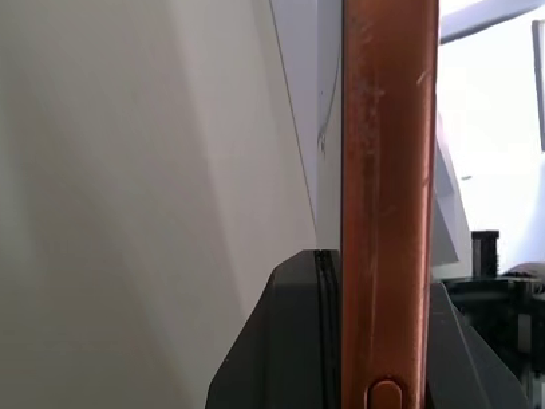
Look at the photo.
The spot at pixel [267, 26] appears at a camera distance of 24 cm.
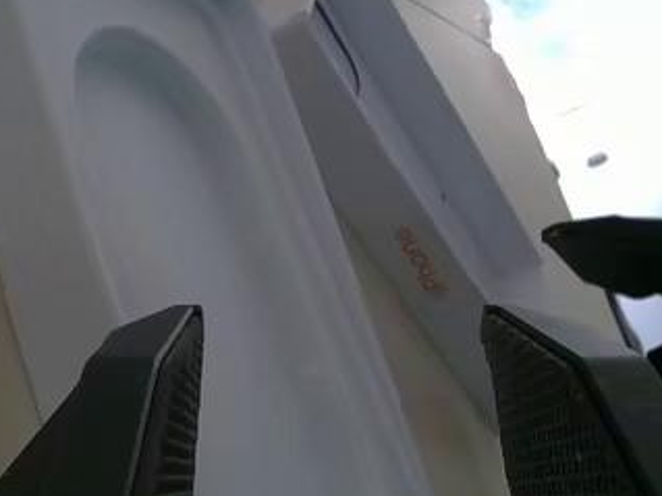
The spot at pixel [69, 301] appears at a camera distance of 13 cm.
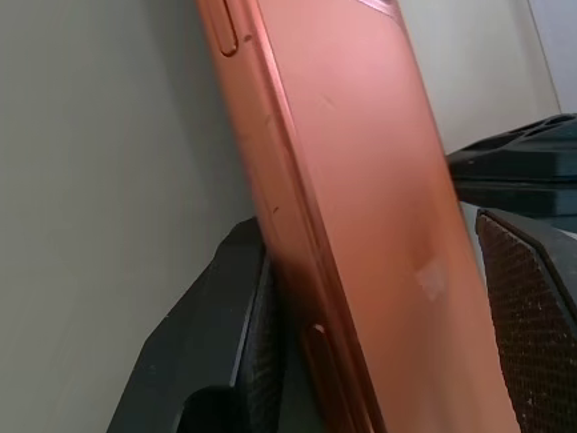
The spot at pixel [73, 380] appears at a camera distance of 8 cm.
